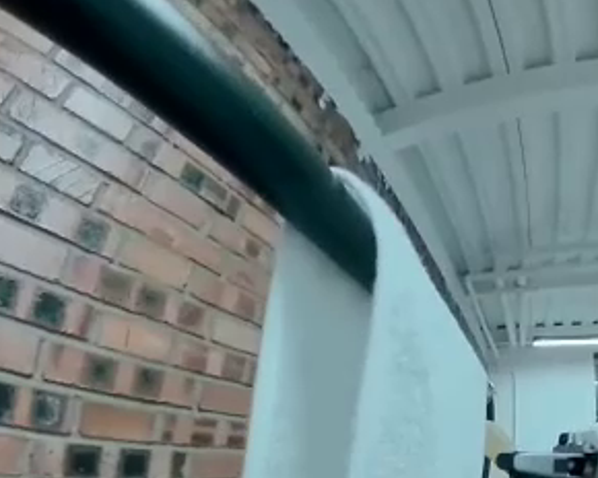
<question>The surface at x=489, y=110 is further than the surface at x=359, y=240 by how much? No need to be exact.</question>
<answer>roughly 44 inches</answer>
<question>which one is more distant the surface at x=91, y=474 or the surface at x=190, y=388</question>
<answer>the surface at x=190, y=388</answer>
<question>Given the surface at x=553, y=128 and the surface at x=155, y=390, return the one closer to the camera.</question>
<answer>the surface at x=155, y=390</answer>
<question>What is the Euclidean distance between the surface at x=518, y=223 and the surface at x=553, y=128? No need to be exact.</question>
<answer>roughly 33 inches</answer>
